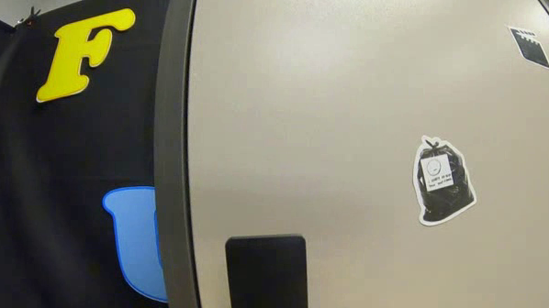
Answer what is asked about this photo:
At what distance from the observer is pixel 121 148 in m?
0.620

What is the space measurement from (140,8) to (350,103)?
0.818m

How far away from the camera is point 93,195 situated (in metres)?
0.597

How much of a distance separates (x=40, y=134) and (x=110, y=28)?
369mm

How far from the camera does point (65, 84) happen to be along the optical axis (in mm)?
641

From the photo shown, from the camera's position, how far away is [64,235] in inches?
22.19

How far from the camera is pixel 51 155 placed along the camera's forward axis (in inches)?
23.82

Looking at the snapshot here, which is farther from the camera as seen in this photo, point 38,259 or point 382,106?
point 38,259

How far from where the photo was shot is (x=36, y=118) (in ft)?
2.021

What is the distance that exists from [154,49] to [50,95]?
315mm

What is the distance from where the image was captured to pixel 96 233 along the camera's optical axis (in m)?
0.580

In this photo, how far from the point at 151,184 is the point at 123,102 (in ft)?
0.789

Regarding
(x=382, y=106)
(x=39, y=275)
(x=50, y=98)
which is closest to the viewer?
(x=382, y=106)

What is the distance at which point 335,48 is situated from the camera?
159 mm

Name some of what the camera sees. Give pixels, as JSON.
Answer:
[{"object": "door", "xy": [386, 170]}]

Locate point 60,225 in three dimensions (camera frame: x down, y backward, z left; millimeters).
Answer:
(163, -569, 516)

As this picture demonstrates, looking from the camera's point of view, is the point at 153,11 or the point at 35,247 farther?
the point at 153,11

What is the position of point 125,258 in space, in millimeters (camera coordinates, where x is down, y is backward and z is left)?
(240, -546, 322)
